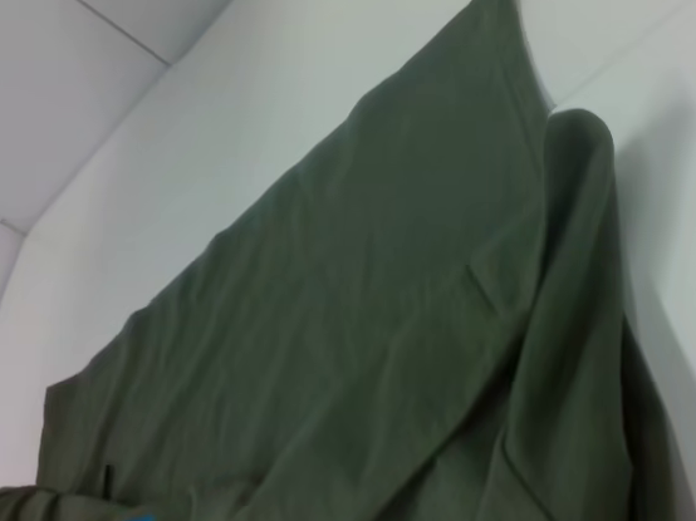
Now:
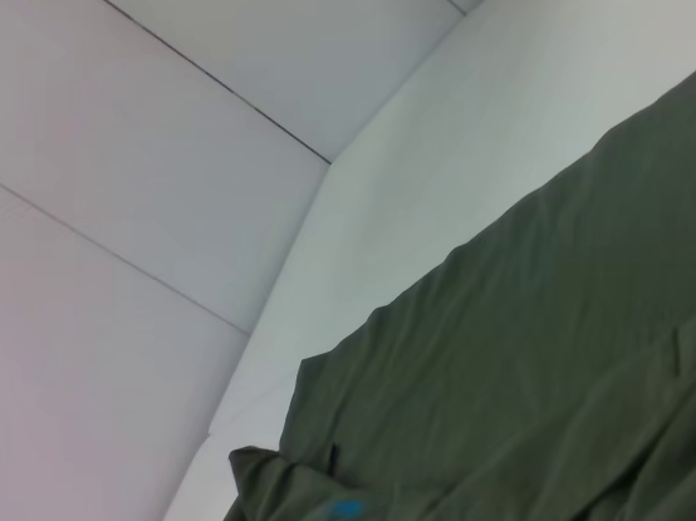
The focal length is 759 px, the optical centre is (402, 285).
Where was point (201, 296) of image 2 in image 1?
out of view
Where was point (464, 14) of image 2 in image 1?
[169, 65]
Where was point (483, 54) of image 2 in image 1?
[198, 124]
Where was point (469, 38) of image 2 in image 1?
[180, 100]
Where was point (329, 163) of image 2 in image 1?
[26, 238]
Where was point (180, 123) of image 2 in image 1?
out of view
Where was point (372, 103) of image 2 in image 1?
[72, 168]
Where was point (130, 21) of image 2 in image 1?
out of view
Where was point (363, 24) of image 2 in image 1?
[48, 80]
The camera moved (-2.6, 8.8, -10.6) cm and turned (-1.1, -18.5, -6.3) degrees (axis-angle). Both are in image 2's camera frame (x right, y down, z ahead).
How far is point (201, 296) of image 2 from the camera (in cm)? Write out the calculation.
Same point in image 1: out of view, so can't triangulate
Depth by eye ~ 118.6 cm
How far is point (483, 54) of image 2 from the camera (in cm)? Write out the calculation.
Same point in image 1: (198, 124)
Lens distortion: small
Without the rotation = (198, 124) rotated by (1.1, 18.5, 6.3) degrees = (466, 106)
Parallax in y = 106 - 54 = 52 px
Pixels from centre = 106 - 285 = -179 px
Depth = (focal length * move down - pixels from centre * move ahead) / parallax = (759 * 8.8 - (-179) * (-10.6)) / 52 = (6679.2 - 1897.4) / 52 = 4781.8 / 52 = 92.0 cm
